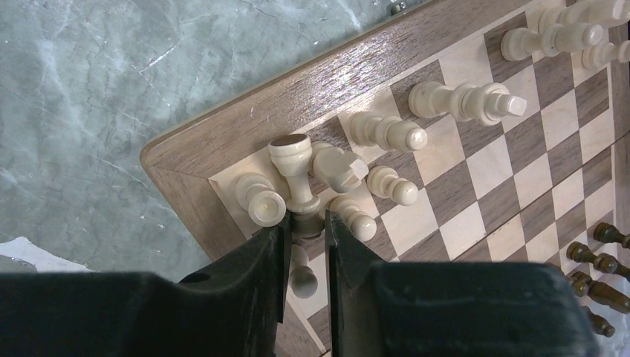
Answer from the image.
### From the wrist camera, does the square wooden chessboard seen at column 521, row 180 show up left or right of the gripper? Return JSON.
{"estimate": "right"}

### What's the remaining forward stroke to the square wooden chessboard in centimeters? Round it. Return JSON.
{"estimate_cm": 5}

